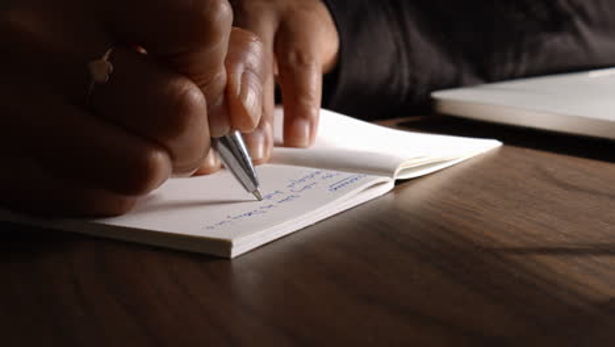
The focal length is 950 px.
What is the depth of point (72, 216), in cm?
34.7
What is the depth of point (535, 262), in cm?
31.0
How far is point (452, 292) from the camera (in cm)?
29.0
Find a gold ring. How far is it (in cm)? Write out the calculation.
Location: (99, 72)
Edges: (87, 101), (109, 47)
Size in the image = sqrt((109 - 87)^2 + (101 - 47)^2) = 58 px
Actual size ≈ 2.0 cm
Depth = focal length * actual size / size in the image = 950 * 2.0 / 58 = 32.8 cm
